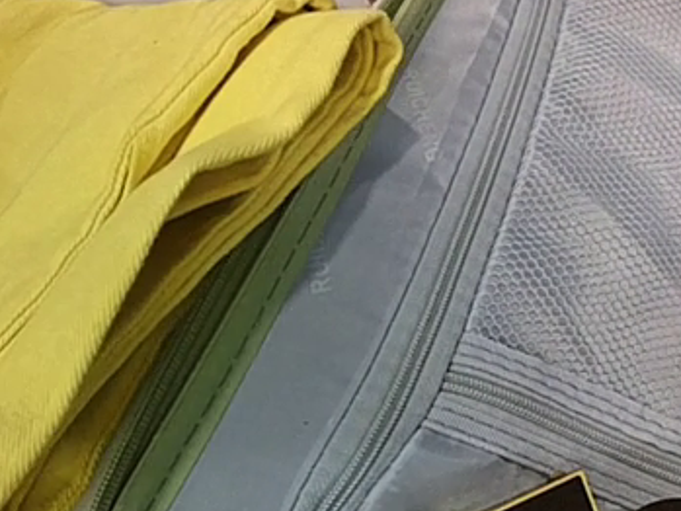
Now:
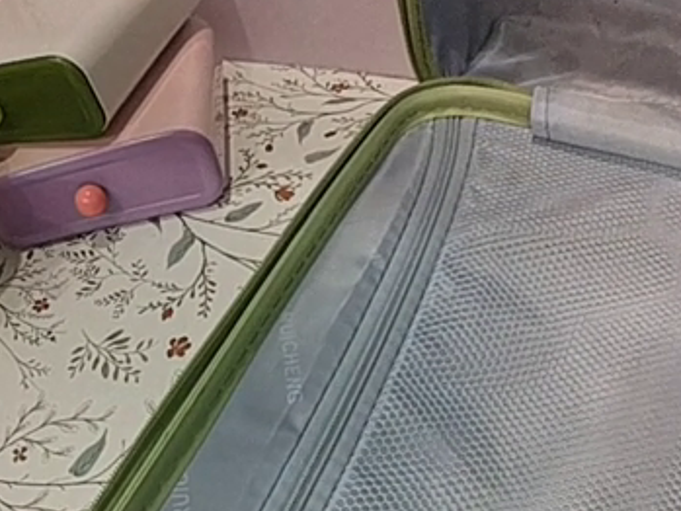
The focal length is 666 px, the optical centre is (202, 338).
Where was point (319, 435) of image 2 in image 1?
[465, 196]
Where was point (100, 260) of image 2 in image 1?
hidden
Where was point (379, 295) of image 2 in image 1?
[507, 54]
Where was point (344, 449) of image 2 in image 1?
[494, 210]
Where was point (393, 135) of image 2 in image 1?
out of view
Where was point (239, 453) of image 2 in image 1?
[380, 215]
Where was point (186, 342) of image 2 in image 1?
hidden
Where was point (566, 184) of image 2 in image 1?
out of view
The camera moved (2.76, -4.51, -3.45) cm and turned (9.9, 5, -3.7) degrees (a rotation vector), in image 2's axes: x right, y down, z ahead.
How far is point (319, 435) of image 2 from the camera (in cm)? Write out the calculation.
Match in image 1: (465, 196)
Lens distortion: too large to triangulate
Depth ≈ 26.3 cm
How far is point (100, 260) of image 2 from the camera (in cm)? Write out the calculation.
Match in image 1: hidden, so can't triangulate
Depth ≈ 50.5 cm
